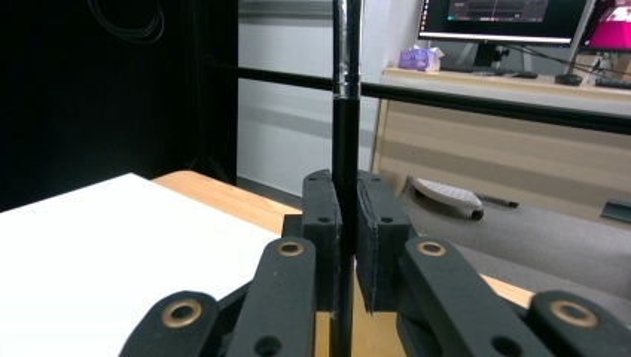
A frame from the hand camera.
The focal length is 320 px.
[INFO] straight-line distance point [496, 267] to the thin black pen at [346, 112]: 153 centimetres.
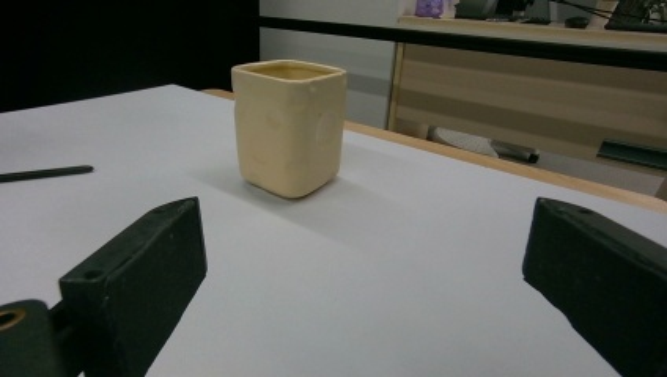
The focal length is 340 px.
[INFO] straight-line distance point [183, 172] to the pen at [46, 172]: 13 centimetres.
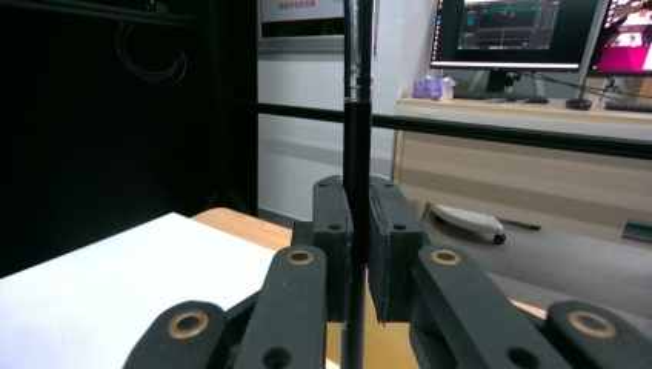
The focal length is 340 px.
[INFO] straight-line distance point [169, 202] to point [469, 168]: 126 centimetres.
